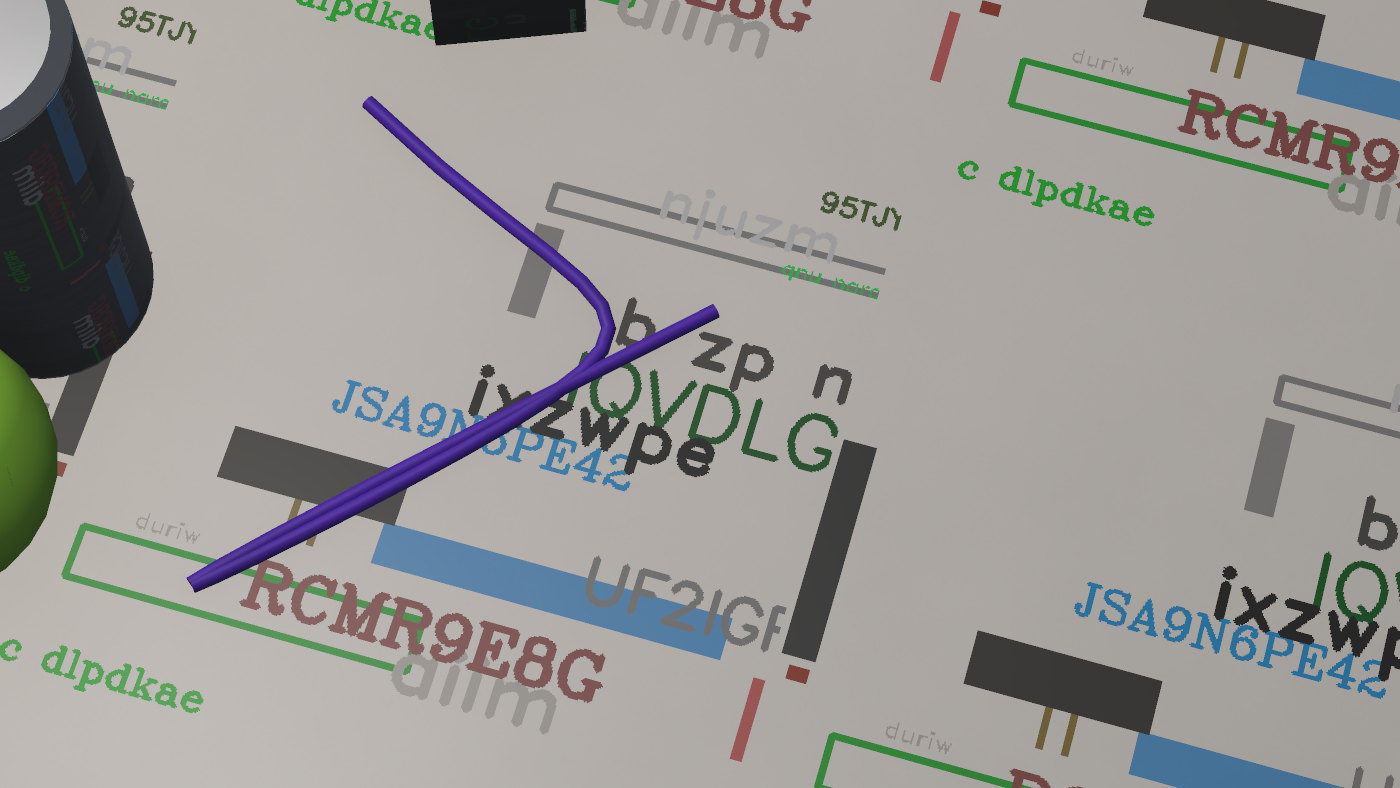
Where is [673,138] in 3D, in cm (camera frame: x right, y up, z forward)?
(-0.7, 6.6, 85.8)

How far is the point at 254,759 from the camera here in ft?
2.604

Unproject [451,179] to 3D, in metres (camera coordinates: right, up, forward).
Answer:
(-0.064, 0.055, 0.849)

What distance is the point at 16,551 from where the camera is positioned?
30.89 inches

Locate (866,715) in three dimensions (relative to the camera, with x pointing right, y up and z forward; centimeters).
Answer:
(4.0, -7.8, 79.9)

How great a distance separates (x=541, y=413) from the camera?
828 millimetres

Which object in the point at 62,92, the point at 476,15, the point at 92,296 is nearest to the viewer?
the point at 62,92

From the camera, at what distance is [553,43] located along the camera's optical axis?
0.868 m

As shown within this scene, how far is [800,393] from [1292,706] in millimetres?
144

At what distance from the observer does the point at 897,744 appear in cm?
79.7

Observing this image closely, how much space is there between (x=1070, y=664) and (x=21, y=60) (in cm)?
28.8

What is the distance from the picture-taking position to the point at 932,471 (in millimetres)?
824

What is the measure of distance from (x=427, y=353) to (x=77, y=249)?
10.1 centimetres

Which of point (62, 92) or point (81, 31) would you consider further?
point (81, 31)

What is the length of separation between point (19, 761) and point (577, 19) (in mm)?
237

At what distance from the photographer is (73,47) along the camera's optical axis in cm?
72.2

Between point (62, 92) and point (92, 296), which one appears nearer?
point (62, 92)

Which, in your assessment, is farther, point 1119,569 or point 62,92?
point 1119,569

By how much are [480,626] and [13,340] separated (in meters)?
0.133

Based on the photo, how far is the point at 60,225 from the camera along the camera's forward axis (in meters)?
0.758

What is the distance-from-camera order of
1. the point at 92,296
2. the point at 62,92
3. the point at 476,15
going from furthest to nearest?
the point at 476,15
the point at 92,296
the point at 62,92

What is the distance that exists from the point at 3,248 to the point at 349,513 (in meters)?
0.113

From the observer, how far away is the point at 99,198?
76.8 cm
